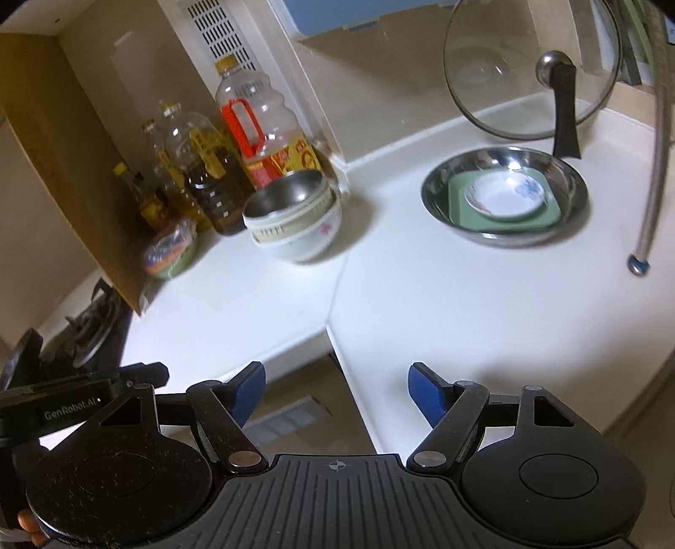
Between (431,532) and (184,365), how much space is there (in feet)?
1.362

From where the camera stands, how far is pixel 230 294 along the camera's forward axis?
0.448m

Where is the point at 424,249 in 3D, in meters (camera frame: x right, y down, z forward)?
(0.102, -0.049, 0.354)

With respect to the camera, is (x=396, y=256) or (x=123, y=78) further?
(x=123, y=78)

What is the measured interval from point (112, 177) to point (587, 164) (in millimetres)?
918

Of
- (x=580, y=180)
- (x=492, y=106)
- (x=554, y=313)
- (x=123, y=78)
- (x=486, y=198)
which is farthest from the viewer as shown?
(x=123, y=78)

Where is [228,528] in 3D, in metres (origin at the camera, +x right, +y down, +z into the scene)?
(-0.017, 0.037, 0.037)

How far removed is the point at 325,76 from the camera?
1.194 ft

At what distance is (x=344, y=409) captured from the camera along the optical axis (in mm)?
493

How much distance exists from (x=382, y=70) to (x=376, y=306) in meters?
0.341

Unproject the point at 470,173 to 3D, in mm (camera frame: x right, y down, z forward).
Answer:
(185, -162, 385)

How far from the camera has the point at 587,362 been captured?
19.4 centimetres

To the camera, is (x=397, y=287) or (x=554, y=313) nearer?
(x=554, y=313)

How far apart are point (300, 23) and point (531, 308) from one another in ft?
1.249

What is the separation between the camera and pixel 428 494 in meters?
0.046

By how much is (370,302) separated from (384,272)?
0.044 m

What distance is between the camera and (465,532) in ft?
0.119

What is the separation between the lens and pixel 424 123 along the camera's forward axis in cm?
44.5

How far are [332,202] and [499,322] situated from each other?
0.232 m

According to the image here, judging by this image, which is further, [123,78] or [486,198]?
[123,78]

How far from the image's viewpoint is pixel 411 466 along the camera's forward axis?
0.056m

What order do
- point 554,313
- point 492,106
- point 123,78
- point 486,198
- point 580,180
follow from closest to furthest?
point 554,313 → point 580,180 → point 486,198 → point 492,106 → point 123,78

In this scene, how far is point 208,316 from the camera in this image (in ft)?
1.426
